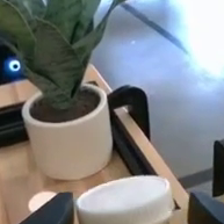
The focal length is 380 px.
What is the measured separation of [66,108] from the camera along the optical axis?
0.42 metres

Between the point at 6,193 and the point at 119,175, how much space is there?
12.9 cm

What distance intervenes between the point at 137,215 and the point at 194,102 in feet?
7.33

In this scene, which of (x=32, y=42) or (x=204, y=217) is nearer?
(x=204, y=217)

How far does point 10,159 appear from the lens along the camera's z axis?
0.47m

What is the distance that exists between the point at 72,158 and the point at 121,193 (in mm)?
305

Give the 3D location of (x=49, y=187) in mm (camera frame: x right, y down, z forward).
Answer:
(-71, 86, 418)

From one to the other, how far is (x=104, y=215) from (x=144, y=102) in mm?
434

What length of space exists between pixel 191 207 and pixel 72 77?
0.973 feet

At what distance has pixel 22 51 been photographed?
1.187ft

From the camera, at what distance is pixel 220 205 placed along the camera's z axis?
9.3 centimetres

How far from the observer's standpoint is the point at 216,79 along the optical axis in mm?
2508

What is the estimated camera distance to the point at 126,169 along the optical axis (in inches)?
16.92

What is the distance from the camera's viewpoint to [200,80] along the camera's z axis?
251.9 cm

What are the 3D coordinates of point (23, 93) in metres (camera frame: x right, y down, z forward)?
(-0.146, -0.030, 0.623)

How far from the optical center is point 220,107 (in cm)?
220.9

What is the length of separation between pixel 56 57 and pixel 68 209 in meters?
0.28

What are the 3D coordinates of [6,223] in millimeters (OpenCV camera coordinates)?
(-109, 115, 375)

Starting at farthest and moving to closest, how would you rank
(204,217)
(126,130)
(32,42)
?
1. (126,130)
2. (32,42)
3. (204,217)

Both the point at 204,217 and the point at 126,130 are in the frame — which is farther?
the point at 126,130

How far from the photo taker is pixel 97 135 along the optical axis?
41.5 centimetres

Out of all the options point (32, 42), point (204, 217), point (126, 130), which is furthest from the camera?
point (126, 130)
